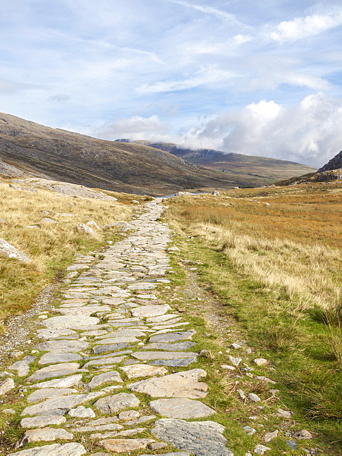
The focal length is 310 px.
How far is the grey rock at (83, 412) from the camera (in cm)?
367.4
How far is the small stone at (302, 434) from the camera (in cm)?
351.7
